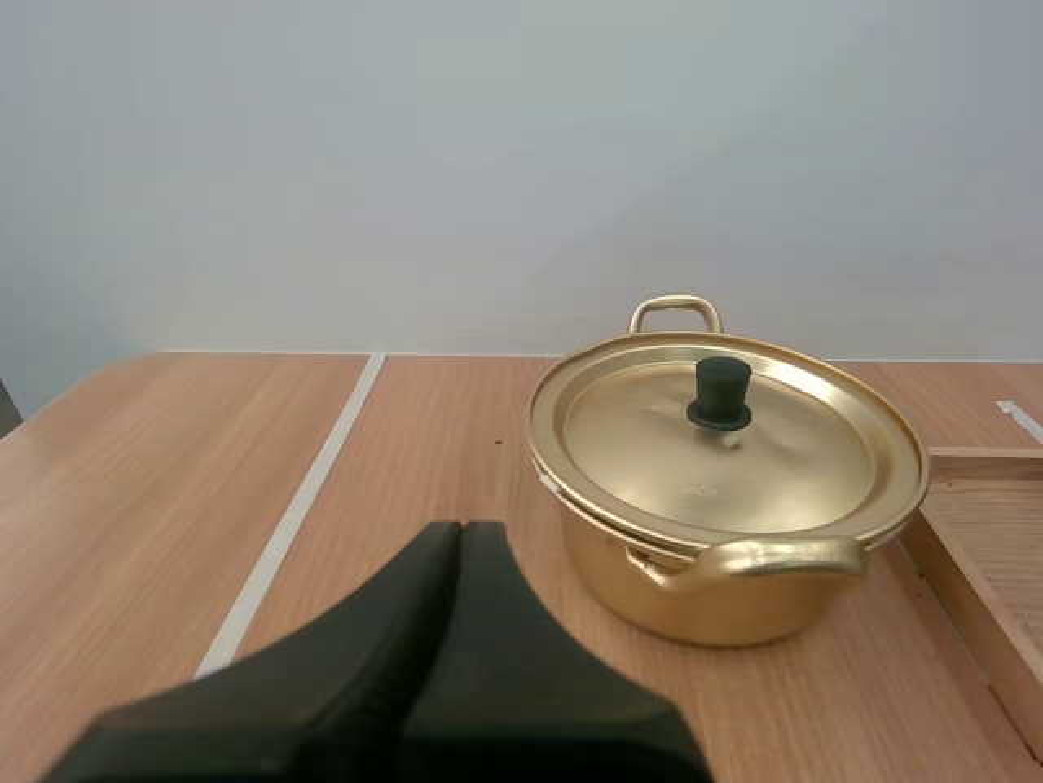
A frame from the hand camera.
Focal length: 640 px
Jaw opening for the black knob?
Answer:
0.020m
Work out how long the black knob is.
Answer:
0.032m
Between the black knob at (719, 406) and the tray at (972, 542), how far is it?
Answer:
0.154m
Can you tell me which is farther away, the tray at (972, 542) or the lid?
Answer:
the tray
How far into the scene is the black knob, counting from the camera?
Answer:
0.269m
